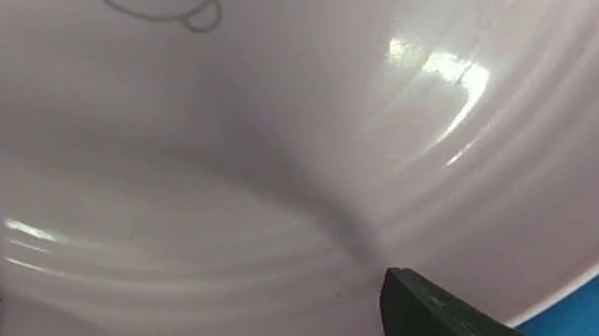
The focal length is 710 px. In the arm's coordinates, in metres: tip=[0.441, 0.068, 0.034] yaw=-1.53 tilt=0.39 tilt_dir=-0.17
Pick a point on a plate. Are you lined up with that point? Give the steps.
Plate: at (177, 78)
Spot straight below the gripper: (186, 282)
Offset right in the picture ~ -0.001 m
Offset up in the picture ~ 0.042 m
Picture right, in the arm's axes = (cos(yaw), sin(yaw)) = (cos(-1.53), sin(-1.53)) = (0.041, -0.999)
Picture up, in the arm's axes = (-sin(yaw), cos(yaw)) = (0.999, 0.041)
Move = offset right * picture right + offset up * picture up = -0.001 * (0.041, -0.999) + 0.042 * (0.999, 0.041) = (0.042, 0.003) m
Goal = tip + move = (0.441, 0.068) + (0.042, 0.003) = (0.483, 0.071) m
Length of the move = sqrt(0.042**2 + 0.003**2) = 0.042 m
Lined up (within 0.02 m)? 0.042 >= 0.02, so no
